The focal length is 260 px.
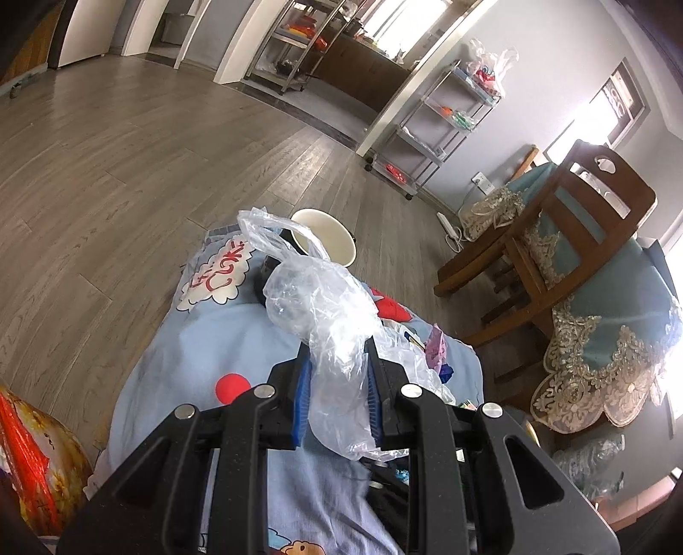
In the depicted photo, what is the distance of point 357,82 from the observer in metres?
2.539

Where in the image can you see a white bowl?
(328, 238)

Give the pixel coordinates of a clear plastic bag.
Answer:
(320, 299)

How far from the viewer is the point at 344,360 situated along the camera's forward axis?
0.312 ft

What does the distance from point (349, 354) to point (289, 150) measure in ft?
3.947

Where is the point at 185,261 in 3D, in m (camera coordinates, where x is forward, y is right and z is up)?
(0.536, -0.353, 0.041)

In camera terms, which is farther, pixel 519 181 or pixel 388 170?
pixel 388 170

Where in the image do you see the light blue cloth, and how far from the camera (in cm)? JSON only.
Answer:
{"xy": [222, 341], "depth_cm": 25.1}

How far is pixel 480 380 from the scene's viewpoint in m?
0.459

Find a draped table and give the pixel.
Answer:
(618,324)

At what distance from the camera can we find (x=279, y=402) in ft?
0.241

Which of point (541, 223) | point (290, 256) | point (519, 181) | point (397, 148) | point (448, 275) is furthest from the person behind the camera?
point (397, 148)

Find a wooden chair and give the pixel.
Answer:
[567,230]

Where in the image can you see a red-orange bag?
(38, 465)

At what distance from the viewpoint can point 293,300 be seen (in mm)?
108

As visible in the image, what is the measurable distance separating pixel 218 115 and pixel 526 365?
5.835 ft

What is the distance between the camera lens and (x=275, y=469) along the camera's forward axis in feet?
0.664

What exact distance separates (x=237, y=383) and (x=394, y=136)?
60.63 inches

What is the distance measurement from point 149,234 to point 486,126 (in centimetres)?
176.2

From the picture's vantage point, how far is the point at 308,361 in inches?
3.72

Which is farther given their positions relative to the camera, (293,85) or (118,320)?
(293,85)

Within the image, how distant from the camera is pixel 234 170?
809 mm

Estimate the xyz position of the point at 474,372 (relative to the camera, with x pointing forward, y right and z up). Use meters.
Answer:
(0.457, 0.274, -0.187)
